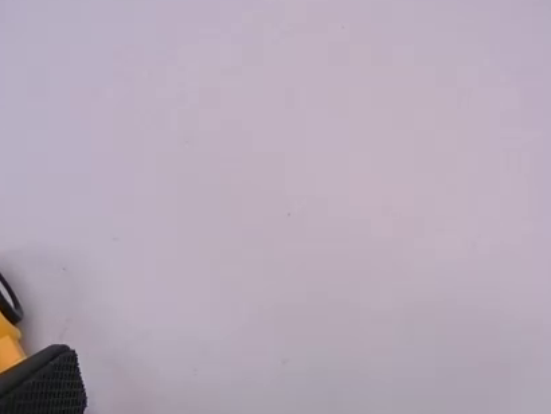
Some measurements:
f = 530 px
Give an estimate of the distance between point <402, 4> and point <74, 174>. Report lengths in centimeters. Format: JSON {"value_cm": 21.4}
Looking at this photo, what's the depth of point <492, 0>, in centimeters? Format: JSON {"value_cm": 33.1}
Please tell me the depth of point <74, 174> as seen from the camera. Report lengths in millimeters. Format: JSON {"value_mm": 249}
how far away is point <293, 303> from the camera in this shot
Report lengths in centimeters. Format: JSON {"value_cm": 23.8}
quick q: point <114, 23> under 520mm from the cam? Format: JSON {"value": true}
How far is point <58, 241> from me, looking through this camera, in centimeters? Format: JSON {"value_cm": 23.7}
